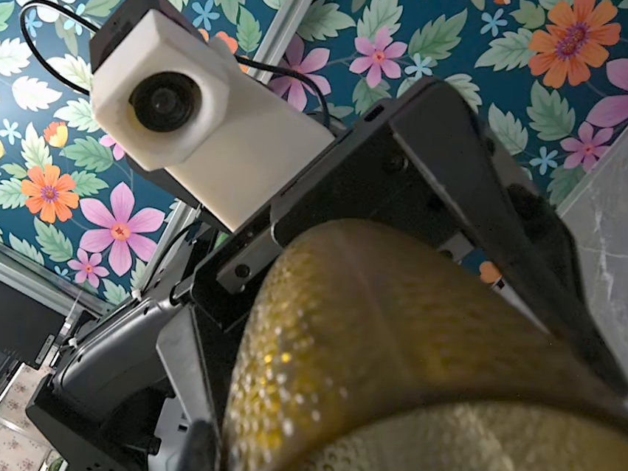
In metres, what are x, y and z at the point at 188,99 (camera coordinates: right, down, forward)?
(-0.039, -0.041, 0.149)

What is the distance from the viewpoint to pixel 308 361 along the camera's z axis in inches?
3.11

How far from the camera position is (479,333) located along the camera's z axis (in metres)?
0.08

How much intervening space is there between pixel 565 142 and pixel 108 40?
26.26 inches

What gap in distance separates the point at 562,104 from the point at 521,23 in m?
0.11

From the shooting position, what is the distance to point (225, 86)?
5.81 inches

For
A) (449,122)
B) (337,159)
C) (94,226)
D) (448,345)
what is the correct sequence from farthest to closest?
(94,226)
(337,159)
(449,122)
(448,345)

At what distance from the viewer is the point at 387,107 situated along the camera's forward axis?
0.17 meters

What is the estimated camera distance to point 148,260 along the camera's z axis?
721 mm

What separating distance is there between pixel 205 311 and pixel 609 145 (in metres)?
0.67

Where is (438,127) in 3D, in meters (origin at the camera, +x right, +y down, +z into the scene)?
(0.034, -0.030, 0.149)

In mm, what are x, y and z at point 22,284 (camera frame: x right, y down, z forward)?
(-451, 72, 719)

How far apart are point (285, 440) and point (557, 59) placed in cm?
67.9

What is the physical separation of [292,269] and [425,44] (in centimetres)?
58.7

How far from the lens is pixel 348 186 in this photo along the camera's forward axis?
17.1 cm

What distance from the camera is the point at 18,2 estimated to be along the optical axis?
56.8cm

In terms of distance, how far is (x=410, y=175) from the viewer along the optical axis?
0.569 feet

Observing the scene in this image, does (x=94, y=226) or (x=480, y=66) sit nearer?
(x=480, y=66)

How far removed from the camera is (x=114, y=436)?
16.25 inches

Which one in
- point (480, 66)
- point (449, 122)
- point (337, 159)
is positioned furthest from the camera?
point (480, 66)

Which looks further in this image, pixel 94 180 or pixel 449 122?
pixel 94 180

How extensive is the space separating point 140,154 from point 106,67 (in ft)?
0.09

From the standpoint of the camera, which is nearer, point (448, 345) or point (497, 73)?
point (448, 345)
